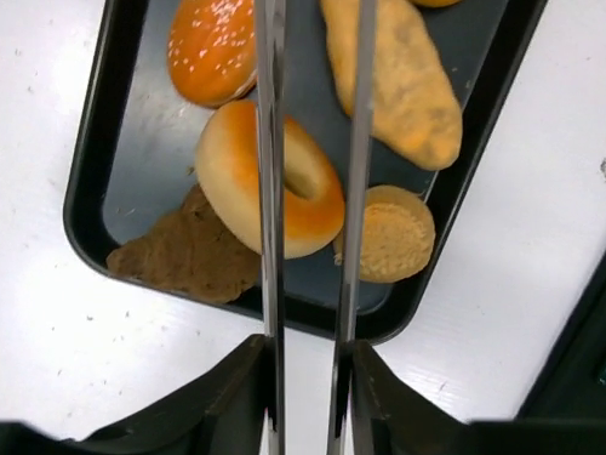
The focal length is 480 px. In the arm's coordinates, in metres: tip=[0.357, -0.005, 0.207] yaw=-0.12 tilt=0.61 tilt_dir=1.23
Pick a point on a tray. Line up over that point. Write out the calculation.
Tray: pixel (138, 134)
Going straight down, the gripper lands at: (282, 258)
Error right in the picture ≈ -0.086 m
Error up in the picture ≈ 0.069 m
Picture right, in the arm's axes = (cos(yaw), sin(yaw)) = (cos(-0.12), sin(-0.12)) = (0.993, -0.120)
Picture up, in the arm's axes = (-sin(yaw), cos(yaw)) = (0.120, 0.993)
Move = error right × picture right + error up × picture up = -0.086 × (0.993, -0.120) + 0.069 × (0.120, 0.993) = (-0.077, 0.079) m
Target = tip + move = (0.357, -0.005) + (-0.077, 0.079) = (0.280, 0.074) m
Length of the move = √((-0.077)² + 0.079²) = 0.110 m
Lined up before the move (within 0.02 m)? 0.110 ≥ 0.02, so no
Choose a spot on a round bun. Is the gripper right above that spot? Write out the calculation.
Round bun: pixel (224, 158)
Going straight down, the gripper lands at: (282, 258)
Error right in the picture ≈ -0.029 m
Error up in the picture ≈ 0.055 m
Picture right, in the arm's axes = (cos(yaw), sin(yaw)) = (cos(-0.12), sin(-0.12)) = (0.993, -0.120)
Picture up, in the arm's axes = (-sin(yaw), cos(yaw)) = (0.120, 0.993)
Move = error right × picture right + error up × picture up = -0.029 × (0.993, -0.120) + 0.055 × (0.120, 0.993) = (-0.022, 0.058) m
Target = tip + move = (0.357, -0.005) + (-0.022, 0.058) = (0.335, 0.053) m
Length of the move = √((-0.022)² + 0.058²) = 0.062 m
Lined up (within 0.02 m)? 0.062 ≥ 0.02, so no
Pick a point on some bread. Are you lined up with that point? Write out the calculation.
Bread: pixel (396, 243)
Going straight down, the gripper lands at: (282, 258)
Error right in the picture ≈ 0.075 m
Error up in the picture ≈ 0.003 m
Picture right, in the arm's axes = (cos(yaw), sin(yaw)) = (cos(-0.12), sin(-0.12)) = (0.993, -0.120)
Picture up, in the arm's axes = (-sin(yaw), cos(yaw)) = (0.120, 0.993)
Move = error right × picture right + error up × picture up = 0.075 × (0.993, -0.120) + 0.003 × (0.120, 0.993) = (0.075, -0.006) m
Target = tip + move = (0.357, -0.005) + (0.075, -0.006) = (0.432, -0.011) m
Length of the move = √(0.075² + (-0.006)²) = 0.075 m
Lined up (within 0.02 m)? 0.075 ≥ 0.02, so no
